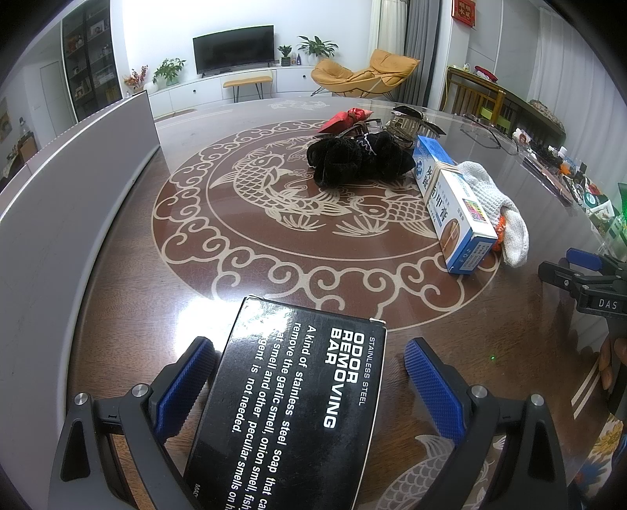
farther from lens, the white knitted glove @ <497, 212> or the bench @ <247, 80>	the bench
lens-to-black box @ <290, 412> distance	85mm
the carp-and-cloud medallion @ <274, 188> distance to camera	213mm
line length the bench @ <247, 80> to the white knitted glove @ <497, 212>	2767mm
